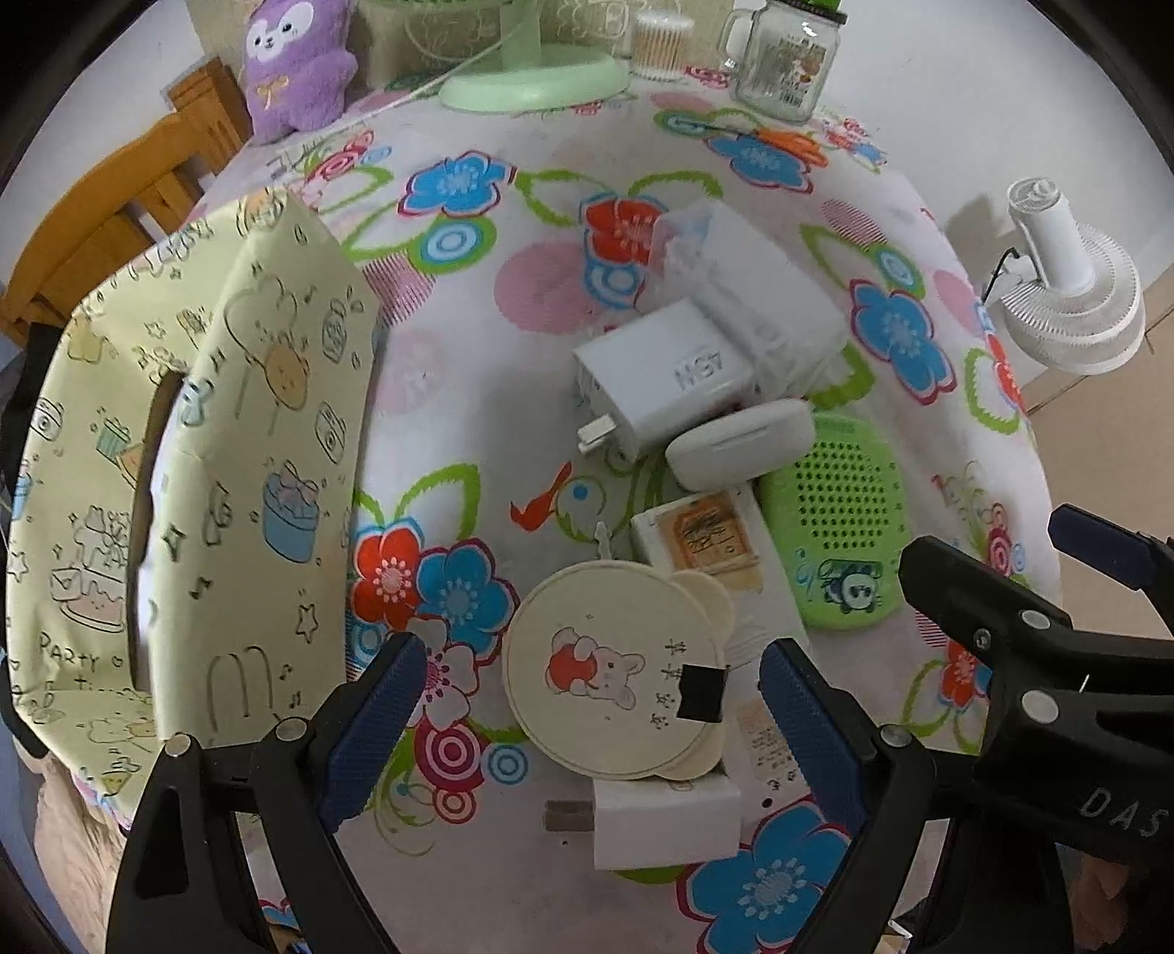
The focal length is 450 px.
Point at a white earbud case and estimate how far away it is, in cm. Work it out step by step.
Position in the image: (737, 444)
Edges: (732, 414), (755, 478)
Size in pixels = sqrt((755 - 732)^2 + (478 - 414)^2) = 68 px
True size ≈ 2.3 cm
Depth = focal length * true size / size in pixels = 450 * 2.3 / 68 = 15.2 cm
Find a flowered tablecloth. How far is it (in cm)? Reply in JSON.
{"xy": [456, 382], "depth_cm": 18.3}
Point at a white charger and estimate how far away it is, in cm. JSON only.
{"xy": [660, 374], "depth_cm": 15.8}
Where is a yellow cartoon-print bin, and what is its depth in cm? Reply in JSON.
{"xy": [219, 478], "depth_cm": 8.2}
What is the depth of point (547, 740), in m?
0.138
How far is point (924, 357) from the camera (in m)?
0.200
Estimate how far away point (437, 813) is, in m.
0.139
